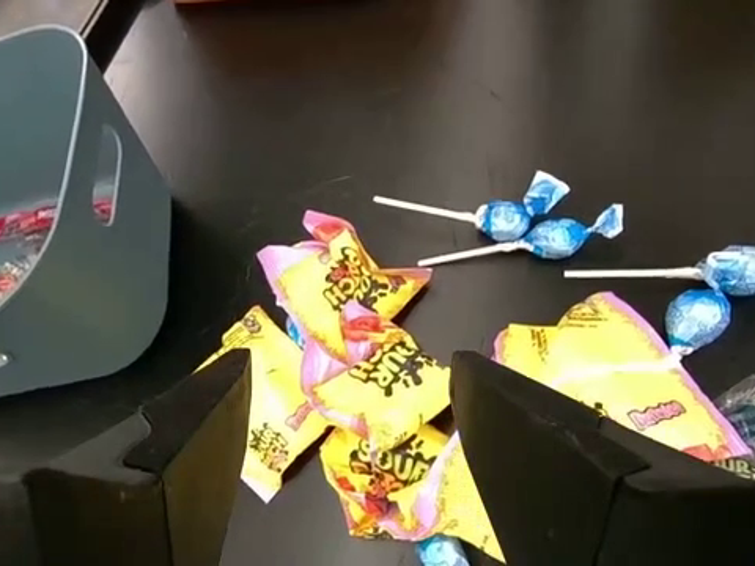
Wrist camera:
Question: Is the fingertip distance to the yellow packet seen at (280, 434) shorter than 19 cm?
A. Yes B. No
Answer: A.

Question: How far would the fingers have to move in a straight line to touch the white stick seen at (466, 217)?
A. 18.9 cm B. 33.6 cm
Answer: A.

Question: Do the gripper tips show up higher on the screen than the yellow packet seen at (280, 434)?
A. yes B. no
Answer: A.

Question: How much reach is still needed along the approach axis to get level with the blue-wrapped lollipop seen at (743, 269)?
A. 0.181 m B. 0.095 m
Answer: B.

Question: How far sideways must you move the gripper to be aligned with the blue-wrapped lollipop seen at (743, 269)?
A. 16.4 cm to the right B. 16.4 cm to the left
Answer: A.

